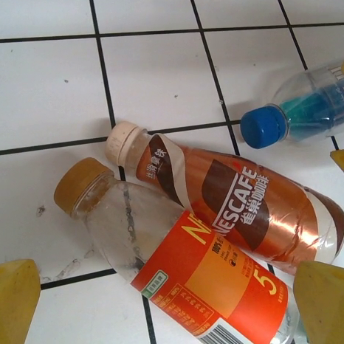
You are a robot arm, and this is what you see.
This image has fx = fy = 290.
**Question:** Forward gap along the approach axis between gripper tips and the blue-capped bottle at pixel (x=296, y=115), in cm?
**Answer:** 15.1

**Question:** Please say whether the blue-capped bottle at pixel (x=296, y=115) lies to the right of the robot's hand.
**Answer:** yes

